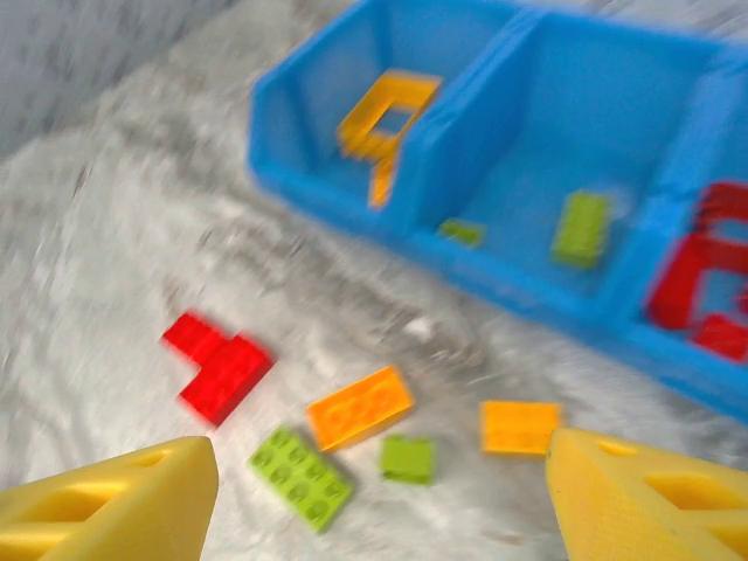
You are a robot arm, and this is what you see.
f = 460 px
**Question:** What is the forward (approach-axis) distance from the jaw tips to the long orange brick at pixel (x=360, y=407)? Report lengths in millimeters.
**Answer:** 166

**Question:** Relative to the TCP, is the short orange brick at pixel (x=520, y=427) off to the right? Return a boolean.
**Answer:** True

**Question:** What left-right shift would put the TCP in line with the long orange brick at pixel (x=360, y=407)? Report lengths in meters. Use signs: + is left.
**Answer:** 0.010

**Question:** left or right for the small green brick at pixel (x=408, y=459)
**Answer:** right

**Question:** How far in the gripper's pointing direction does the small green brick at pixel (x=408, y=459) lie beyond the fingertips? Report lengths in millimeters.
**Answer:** 128

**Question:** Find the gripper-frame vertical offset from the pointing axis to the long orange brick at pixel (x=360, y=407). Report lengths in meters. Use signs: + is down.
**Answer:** 0.131

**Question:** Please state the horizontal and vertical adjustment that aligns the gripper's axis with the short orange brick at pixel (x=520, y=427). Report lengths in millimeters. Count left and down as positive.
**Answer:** -90, 132

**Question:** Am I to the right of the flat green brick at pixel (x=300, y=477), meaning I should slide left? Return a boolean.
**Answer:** True

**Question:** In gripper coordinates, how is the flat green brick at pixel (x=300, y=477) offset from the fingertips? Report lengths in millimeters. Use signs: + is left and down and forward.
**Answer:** 47, 157, 133

